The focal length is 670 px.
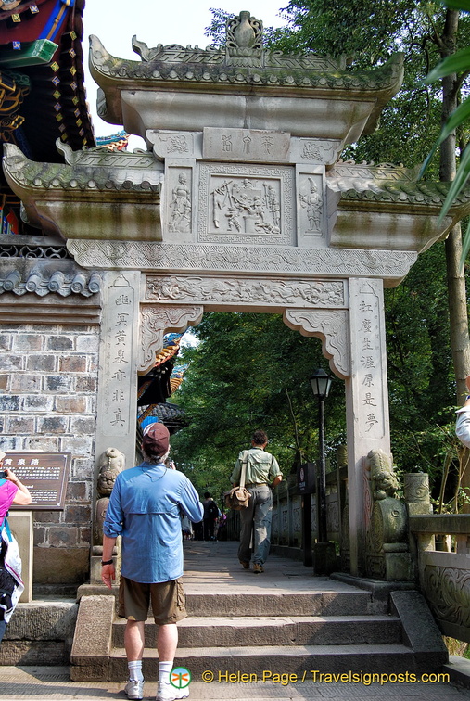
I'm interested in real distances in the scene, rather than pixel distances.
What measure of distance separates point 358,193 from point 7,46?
3949 mm

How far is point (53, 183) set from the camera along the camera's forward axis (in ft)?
23.0

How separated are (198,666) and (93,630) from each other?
864 mm

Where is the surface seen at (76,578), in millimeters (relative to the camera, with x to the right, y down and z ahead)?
(-1519, 2180, 6445)

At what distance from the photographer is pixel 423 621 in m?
5.57

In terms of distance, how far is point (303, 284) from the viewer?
753 cm

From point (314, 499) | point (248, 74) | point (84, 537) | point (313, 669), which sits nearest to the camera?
point (313, 669)

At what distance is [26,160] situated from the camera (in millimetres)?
7227

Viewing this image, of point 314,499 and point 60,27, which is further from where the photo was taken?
point 314,499

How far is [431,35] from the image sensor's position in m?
10.2

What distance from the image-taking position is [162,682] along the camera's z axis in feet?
13.8

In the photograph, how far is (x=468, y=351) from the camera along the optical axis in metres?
8.76

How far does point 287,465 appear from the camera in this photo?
2144 cm

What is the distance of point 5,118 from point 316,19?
7.09 meters

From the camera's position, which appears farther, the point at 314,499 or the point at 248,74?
the point at 314,499

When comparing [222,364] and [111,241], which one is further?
[222,364]

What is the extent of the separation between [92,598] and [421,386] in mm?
7640

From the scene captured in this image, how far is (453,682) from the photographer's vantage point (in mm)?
5016

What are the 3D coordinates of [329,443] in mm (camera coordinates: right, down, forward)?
(2045, 2014, 14547)

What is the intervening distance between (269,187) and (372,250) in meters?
1.40

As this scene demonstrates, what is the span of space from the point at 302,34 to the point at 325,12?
2.79 m

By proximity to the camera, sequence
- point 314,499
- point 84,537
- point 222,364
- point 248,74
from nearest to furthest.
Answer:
point 84,537, point 248,74, point 314,499, point 222,364

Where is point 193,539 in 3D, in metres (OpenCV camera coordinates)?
(-1.42, 6.40, 22.83)
